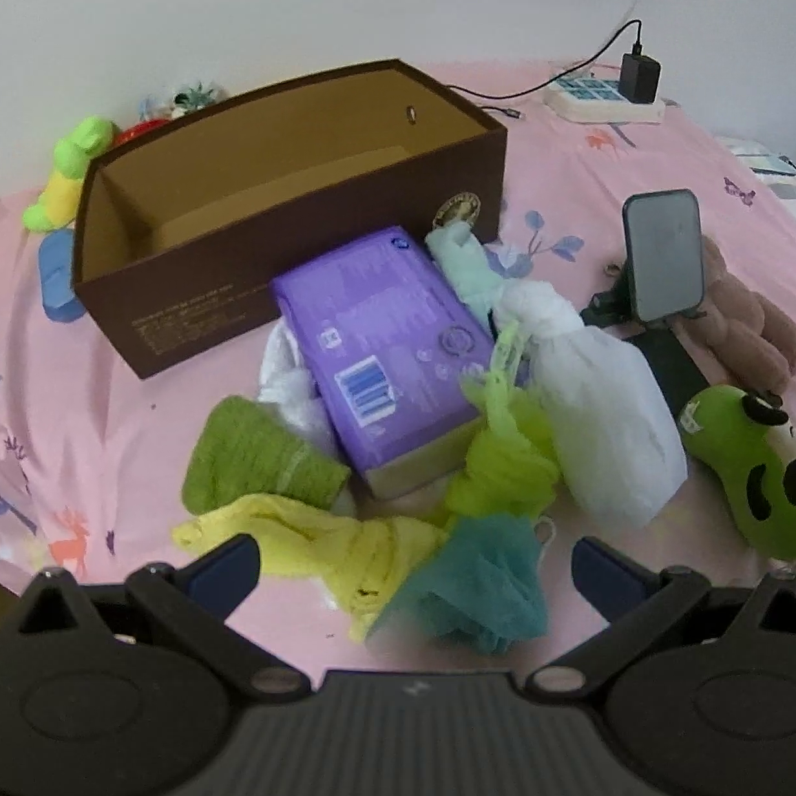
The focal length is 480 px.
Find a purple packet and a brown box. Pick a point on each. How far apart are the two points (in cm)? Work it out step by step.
Purple packet: pixel (386, 355), depth ≈ 25.8 cm
Brown box: pixel (289, 207), depth ≈ 25.9 cm
Offset across the image ≈ 10.9 cm
Depth offset = 25.9 - 25.8 = 0.1 cm
Total distance = sqrt(offset across the image^2 + depth offset^2) = sqrt(10.9^2 + 0.1^2) = 10.9 cm
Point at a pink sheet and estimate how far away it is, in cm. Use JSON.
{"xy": [50, 446], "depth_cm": 32.7}
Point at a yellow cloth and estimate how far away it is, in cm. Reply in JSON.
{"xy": [315, 533], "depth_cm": 20.4}
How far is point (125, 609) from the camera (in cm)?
7.9
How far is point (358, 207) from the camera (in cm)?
28.5
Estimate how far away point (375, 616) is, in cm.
21.7
